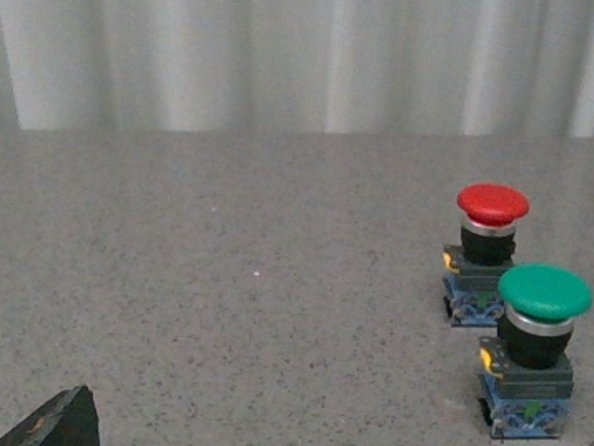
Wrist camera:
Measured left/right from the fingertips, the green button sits 9.6 centimetres right.
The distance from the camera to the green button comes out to 27.6 centimetres.
